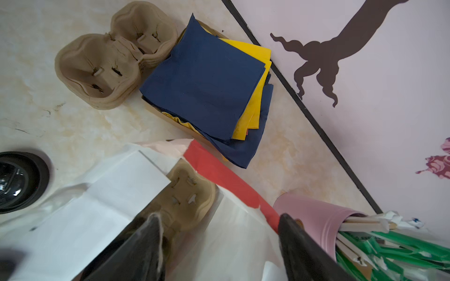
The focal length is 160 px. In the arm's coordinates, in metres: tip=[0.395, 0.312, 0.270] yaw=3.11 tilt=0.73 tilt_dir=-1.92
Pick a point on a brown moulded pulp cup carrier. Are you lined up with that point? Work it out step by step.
Brown moulded pulp cup carrier: pixel (192, 197)
Going straight down, the gripper lands at: (183, 186)
Offset right in the picture ≈ 0.019 m
Offset up in the picture ≈ -0.019 m
Picture right, in the arm's axes = (cos(yaw), sin(yaw)) = (cos(3.11), sin(3.11)) = (-1.000, 0.032)
Picture up, in the arm's axes = (-sin(yaw), cos(yaw)) = (-0.032, -1.000)
Move = offset right · picture right + offset up · picture up = 0.019 · (-1.000, 0.032) + (-0.019) · (-0.032, -1.000) = (-0.018, 0.020) m
Goal = tip + move = (0.395, 0.312) + (-0.018, 0.020) = (0.377, 0.332) m
Length of the move = √((-0.018)² + 0.020²) = 0.027 m
Lined up (within 0.02 m)? 0.027 ≥ 0.02, so no
